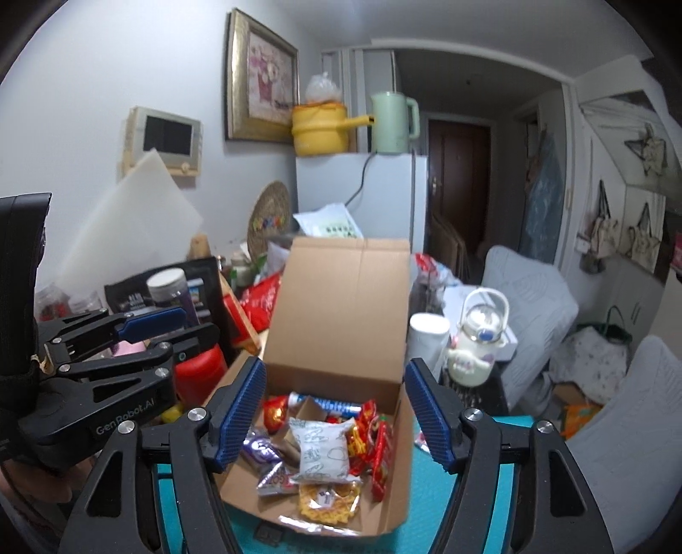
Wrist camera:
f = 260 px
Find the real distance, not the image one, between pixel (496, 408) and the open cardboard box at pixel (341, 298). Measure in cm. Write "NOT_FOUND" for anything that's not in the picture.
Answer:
Approximately 37.2 centimeters.
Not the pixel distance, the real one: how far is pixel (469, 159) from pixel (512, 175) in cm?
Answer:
Approximately 80.9 centimeters.
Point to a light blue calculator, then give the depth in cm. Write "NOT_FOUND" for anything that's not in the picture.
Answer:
NOT_FOUND
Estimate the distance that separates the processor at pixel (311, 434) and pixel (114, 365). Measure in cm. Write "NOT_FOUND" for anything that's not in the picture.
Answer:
NOT_FOUND
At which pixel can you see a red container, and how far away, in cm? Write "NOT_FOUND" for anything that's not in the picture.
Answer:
(200, 373), 33.1 centimeters
